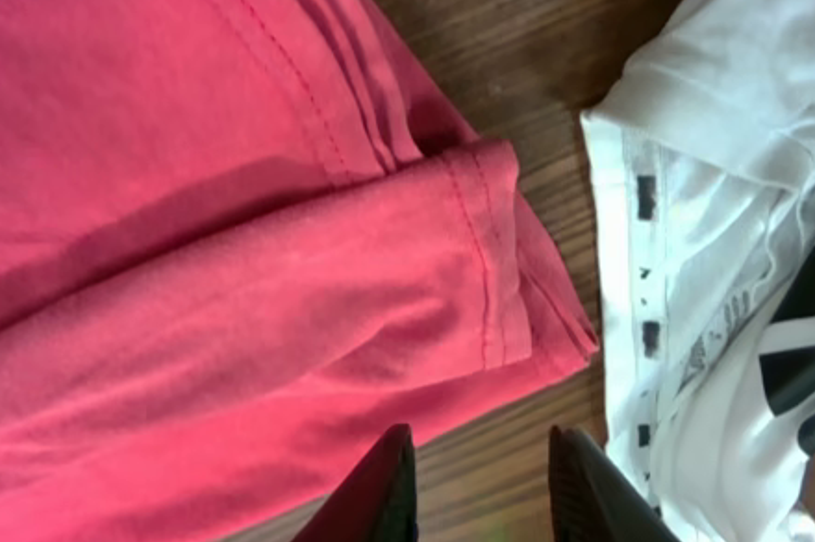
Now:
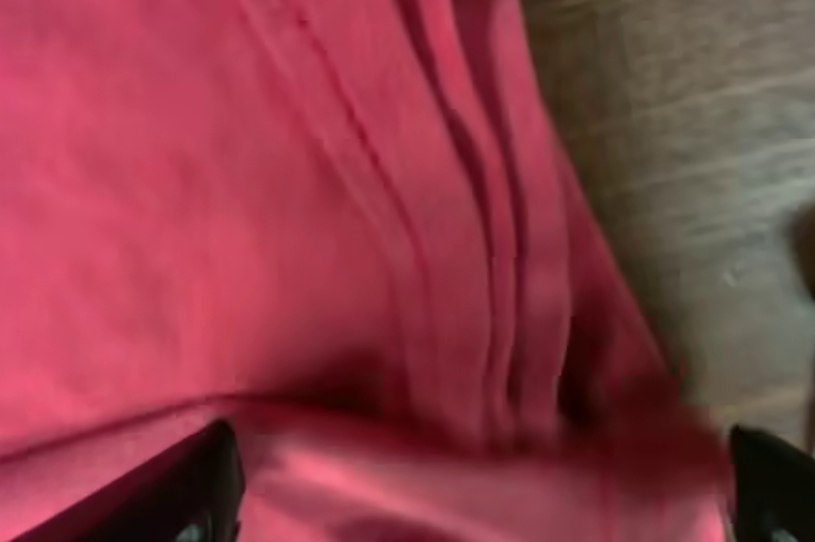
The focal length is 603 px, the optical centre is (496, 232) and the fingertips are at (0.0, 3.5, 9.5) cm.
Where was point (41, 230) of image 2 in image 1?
[79, 106]
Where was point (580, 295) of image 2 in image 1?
[411, 96]
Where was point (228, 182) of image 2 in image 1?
[183, 57]
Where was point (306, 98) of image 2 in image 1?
out of view
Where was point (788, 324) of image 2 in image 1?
[545, 115]
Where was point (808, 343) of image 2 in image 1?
[563, 126]
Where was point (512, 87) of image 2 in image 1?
out of view
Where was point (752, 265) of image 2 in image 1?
[510, 77]
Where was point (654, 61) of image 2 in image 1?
out of view
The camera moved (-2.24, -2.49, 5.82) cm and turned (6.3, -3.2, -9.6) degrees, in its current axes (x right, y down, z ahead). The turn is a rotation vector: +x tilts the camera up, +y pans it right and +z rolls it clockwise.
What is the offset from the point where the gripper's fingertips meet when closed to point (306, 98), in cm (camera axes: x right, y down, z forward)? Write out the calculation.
Same point in image 1: out of view, so can't triangulate
Depth ≈ 7.6 cm
Right of the camera = (x - centre x) × depth / focal length = (306 - 496) × 7.6 / 603 = -2.4 cm
Down from the camera = (y - centre y) × depth / focal length = (98 - 232) × 7.6 / 603 = -1.7 cm
From the fingertips = (right, down, depth) - fingertips = (-2.4, -1.7, 7.6) - (0.0, 3.5, 9.5) = (-2.4, -5.2, -1.9) cm
Would the fingertips close on that exact spot? no
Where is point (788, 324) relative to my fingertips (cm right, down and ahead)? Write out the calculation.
Same point in image 1: (545, 115)
Lens distortion: small
Without the rotation = (545, 115) rotated by (-6.3, 3.2, 9.6) degrees = (591, 194)
Disparity in x = 591 - 788 = -197 px
Pixels from centre = 591 - 496 = 95 px
Depth = (focal length × move right - pixels from centre × move ahead) / disparity = (603 × (-2.24) - 95 × 5.82) / (-197) = (-1350.72 - 552.9) / (-197) = -1903.62 / (-197) = 9.7 cm
Right of the camera = (x - centre x) × depth / focal length = (788 - 496) × 9.7 / 603 = 4.7 cm
Down from the camera = (y - centre y) × depth / focal length = (324 - 232) × 9.7 / 603 = 1.5 cm
From the fingertips = (right, down, depth) - fingertips = (4.7, 1.5, 9.7) - (0.0, 3.5, 9.5) = (4.7, -2.0, 0.2) cm
Would the fingertips close on that exact spot? maybe
